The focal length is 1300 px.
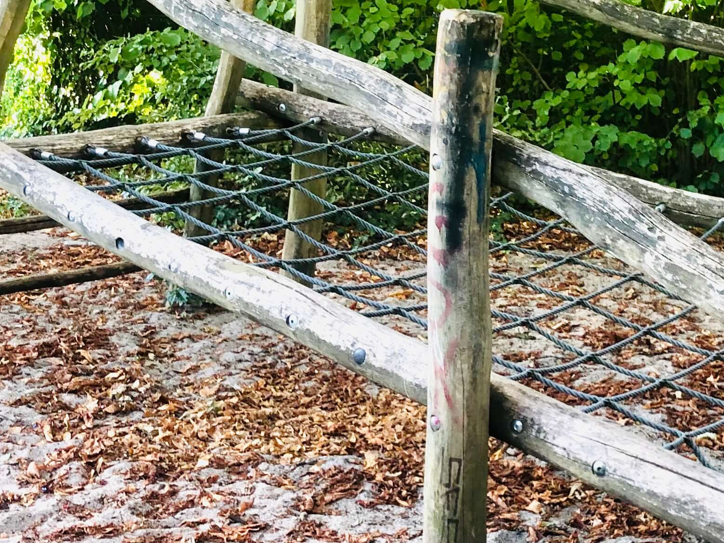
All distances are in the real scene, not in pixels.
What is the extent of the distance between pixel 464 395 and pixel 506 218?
13.8 ft

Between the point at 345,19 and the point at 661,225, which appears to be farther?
the point at 345,19

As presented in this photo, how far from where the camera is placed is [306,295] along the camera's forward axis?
3.24m

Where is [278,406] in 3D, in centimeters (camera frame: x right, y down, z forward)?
(-27, 45, 445)

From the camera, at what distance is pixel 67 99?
733 cm

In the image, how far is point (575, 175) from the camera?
8.92 ft

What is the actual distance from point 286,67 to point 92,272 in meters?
2.07

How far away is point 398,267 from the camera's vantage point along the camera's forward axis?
6260 mm

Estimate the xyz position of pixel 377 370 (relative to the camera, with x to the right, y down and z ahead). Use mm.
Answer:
(38, 227, 3025)

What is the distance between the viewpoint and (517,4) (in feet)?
22.0

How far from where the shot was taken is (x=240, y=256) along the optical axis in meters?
6.44

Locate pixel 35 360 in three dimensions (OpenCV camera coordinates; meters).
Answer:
(-1.19, 0.32, 4.92)

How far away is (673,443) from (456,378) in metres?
0.62

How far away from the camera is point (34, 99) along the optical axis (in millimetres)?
7506

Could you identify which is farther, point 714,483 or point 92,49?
point 92,49

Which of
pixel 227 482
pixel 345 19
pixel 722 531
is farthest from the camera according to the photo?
pixel 345 19

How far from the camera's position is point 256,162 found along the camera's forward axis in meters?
6.48

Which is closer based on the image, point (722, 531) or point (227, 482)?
point (722, 531)

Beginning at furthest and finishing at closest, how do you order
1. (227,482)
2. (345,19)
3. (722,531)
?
(345,19) → (227,482) → (722,531)

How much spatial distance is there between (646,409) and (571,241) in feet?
8.41

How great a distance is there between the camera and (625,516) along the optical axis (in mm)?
3551

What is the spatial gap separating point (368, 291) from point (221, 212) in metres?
1.05

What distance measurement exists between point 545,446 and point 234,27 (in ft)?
4.51
